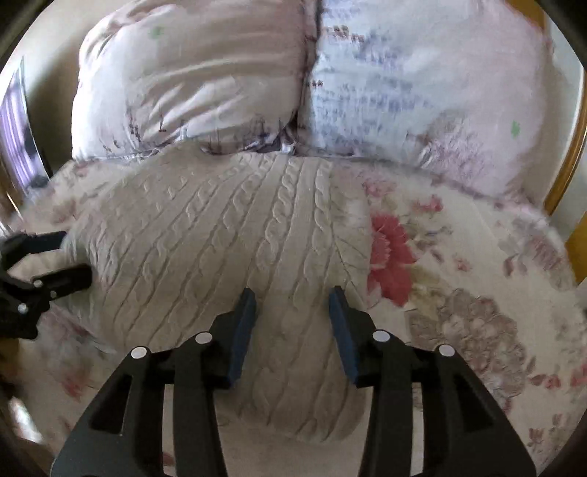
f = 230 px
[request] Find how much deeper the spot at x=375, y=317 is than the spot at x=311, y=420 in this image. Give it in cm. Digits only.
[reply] 6.6
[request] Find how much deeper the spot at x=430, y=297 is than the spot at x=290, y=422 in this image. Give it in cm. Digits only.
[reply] 7.4
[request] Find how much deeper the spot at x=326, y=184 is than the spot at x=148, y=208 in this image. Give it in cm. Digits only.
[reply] 3.6
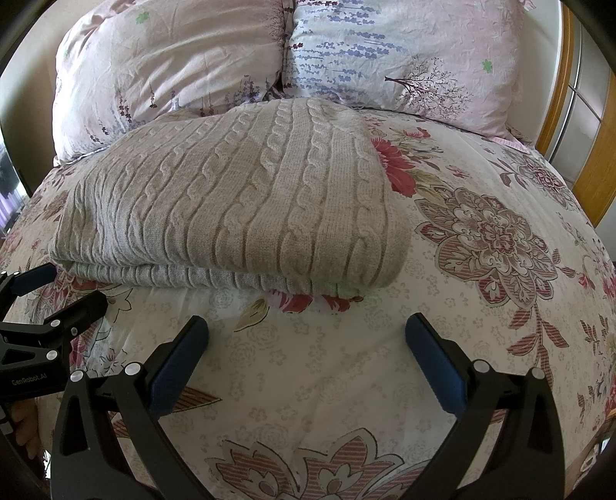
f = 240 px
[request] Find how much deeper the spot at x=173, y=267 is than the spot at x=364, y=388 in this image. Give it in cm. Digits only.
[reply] 2.3
